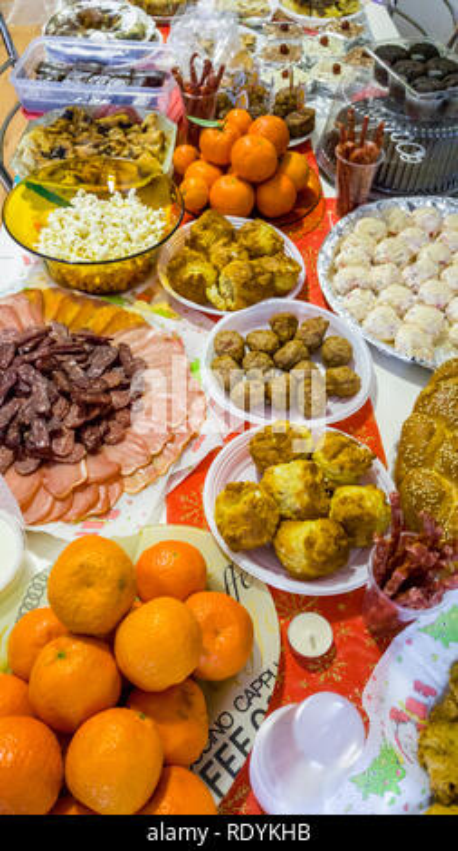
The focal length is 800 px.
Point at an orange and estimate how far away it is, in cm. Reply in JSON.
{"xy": [114, 761], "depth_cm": 61.5}
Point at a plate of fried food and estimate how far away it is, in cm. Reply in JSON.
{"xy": [297, 507], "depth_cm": 83.6}
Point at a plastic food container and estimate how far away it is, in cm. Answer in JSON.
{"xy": [93, 75], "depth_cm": 137.4}
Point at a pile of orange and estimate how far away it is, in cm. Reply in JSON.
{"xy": [241, 167], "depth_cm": 118.1}
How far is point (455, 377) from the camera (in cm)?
93.4
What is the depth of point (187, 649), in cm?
65.7
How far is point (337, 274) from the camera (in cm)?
113.0
